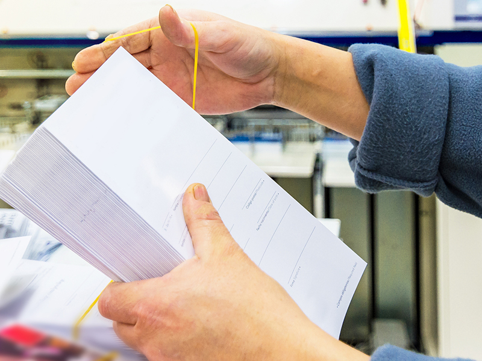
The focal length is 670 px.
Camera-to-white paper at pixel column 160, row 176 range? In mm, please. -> roughly 445 millimeters
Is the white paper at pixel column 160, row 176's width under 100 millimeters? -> no
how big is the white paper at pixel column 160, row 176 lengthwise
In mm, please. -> roughly 242 millimeters
